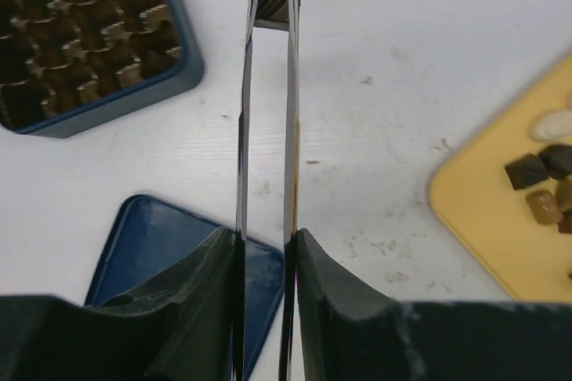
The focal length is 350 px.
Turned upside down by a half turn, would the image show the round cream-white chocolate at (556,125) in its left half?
Yes
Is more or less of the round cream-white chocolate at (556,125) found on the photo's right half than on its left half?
More
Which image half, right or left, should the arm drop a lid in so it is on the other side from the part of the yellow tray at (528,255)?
Left
